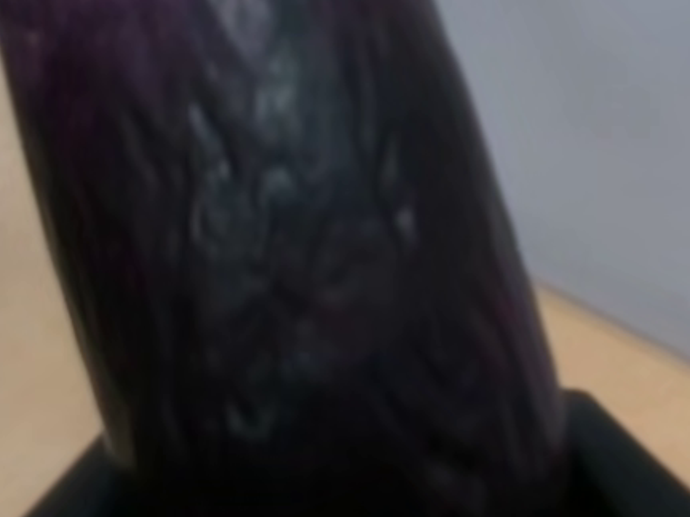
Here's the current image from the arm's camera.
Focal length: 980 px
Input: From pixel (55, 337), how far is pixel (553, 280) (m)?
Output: The Euclidean distance from pixel (55, 337) to pixel (553, 280) measures 0.292 m.
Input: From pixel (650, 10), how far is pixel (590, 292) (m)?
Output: The Euclidean distance from pixel (650, 10) to pixel (590, 292) measures 0.186 m.
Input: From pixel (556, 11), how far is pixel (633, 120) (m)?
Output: The Euclidean distance from pixel (556, 11) to pixel (633, 120) measures 0.069 m.
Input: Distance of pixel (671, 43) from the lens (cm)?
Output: From the lens, pixel (671, 43) is about 46.5 cm away.
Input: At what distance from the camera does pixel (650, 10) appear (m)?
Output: The z-distance from the camera to pixel (650, 10) is 0.463 m.
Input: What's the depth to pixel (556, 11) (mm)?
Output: Along the camera's viewing axis, pixel (556, 11) is 505 mm out.
